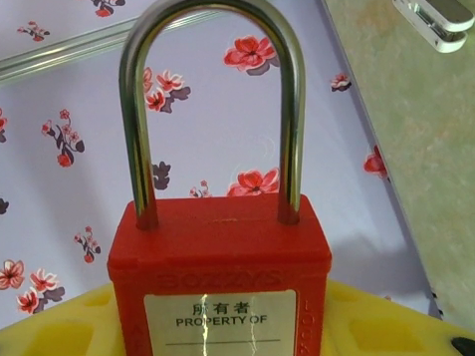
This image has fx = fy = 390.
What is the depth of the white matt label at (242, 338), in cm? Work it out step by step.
Physical size ≈ 2.8 cm
Opposite edges: (150, 338), (294, 338)
Size in pixels = 294 - 150 = 144 px
Depth = focal length × physical size / size in pixels = 390 × 2.8 / 144 = 7.6 cm
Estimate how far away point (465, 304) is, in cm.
55.3
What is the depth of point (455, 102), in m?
0.441
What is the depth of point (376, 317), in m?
0.071
